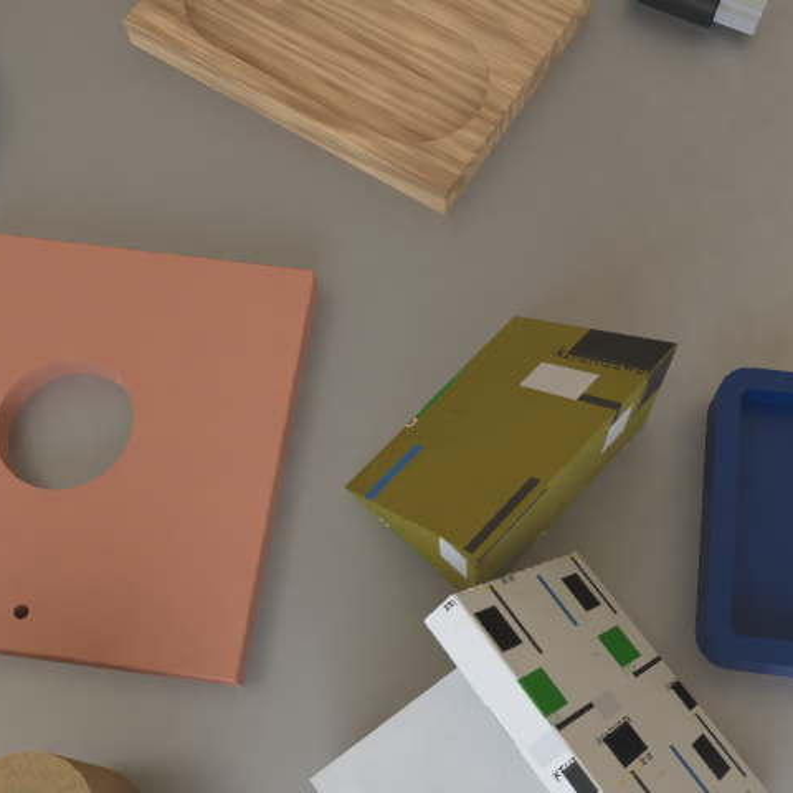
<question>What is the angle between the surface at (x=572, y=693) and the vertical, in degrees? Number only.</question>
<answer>34</answer>
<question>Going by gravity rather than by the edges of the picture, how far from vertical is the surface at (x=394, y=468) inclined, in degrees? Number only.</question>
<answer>41</answer>
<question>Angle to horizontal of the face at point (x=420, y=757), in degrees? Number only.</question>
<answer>0</answer>
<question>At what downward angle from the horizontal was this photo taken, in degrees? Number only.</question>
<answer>69</answer>
